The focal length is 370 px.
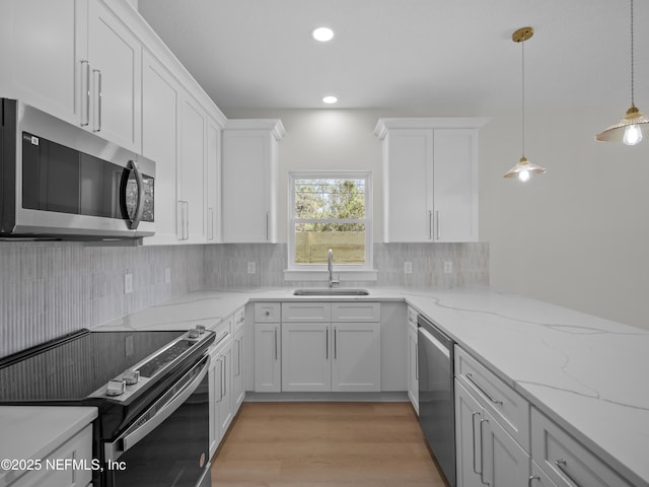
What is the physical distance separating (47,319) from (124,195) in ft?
2.27

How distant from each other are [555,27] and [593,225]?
2.09m

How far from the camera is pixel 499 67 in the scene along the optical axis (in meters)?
2.82

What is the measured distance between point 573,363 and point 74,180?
1.84 meters

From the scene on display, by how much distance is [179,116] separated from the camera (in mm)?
2361

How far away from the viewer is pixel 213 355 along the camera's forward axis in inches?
84.0

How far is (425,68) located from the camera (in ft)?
9.25

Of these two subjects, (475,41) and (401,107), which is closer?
(475,41)

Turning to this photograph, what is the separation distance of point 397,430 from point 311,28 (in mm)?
2737

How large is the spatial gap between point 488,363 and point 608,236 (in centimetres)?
303

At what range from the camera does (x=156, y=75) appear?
2014mm

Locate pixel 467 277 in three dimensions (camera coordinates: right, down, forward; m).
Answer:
(1.41, 0.33, 3.60)

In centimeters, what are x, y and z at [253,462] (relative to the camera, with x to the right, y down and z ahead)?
(-44, 134, 224)

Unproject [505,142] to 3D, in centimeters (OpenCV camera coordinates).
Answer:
(178, -99, 361)

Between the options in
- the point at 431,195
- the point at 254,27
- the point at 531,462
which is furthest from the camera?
the point at 431,195

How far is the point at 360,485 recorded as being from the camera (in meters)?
2.03

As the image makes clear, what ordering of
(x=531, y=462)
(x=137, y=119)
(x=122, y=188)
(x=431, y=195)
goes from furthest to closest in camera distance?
(x=431, y=195) > (x=137, y=119) > (x=122, y=188) > (x=531, y=462)

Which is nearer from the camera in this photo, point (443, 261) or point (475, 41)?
point (475, 41)

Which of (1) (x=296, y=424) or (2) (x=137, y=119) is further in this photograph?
(1) (x=296, y=424)

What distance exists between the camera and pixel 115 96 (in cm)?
160

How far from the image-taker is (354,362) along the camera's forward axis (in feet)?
9.80

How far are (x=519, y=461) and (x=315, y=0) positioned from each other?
230cm

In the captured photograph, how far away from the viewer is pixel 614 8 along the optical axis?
2105 millimetres
